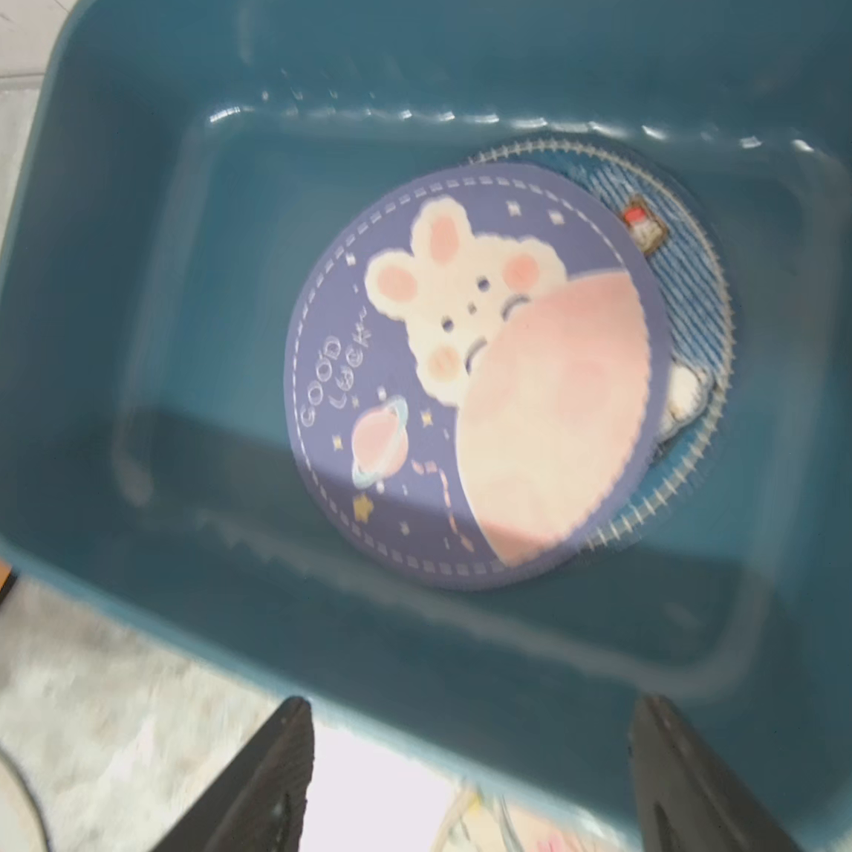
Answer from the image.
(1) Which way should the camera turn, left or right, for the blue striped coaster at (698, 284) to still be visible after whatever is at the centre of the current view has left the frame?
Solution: right
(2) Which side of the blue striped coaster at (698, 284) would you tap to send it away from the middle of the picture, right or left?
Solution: left
